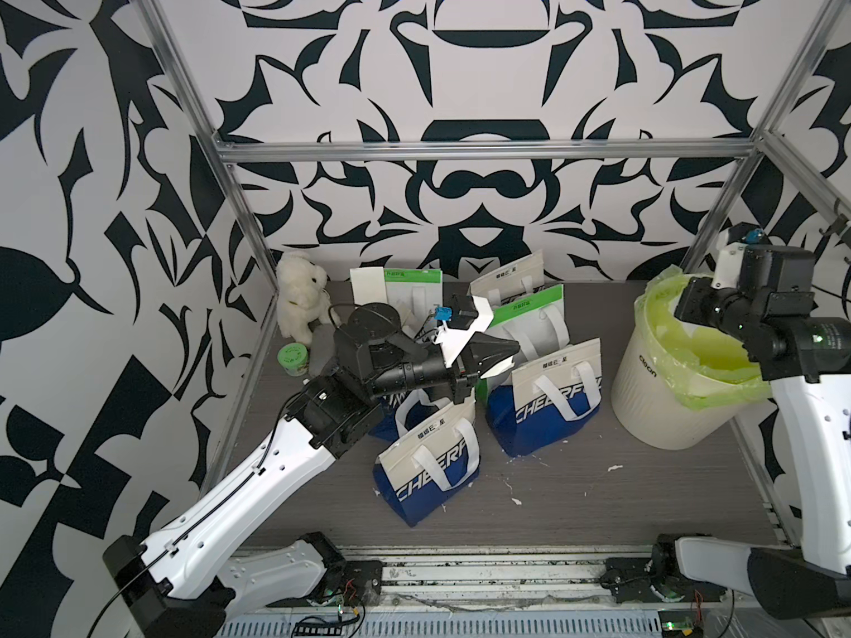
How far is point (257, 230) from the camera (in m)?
1.130
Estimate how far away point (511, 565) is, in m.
0.782
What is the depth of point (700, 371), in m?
0.680
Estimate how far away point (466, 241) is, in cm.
118.2
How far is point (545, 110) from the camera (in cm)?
91.0
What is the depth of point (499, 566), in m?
0.775
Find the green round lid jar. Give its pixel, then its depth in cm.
(293, 359), 100.8 cm
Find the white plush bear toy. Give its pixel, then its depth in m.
(303, 297), 0.975 m
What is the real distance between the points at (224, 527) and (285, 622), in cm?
44.3
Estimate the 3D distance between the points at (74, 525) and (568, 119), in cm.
112.6
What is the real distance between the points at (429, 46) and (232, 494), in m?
0.827
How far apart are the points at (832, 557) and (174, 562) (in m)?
0.597
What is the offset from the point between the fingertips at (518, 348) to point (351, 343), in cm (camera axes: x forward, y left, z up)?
-12.9, 19.1, 1.1
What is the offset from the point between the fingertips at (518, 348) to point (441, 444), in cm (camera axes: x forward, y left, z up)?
13.3, 11.0, -16.6
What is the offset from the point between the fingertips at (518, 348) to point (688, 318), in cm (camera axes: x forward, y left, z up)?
3.8, -24.8, 4.1
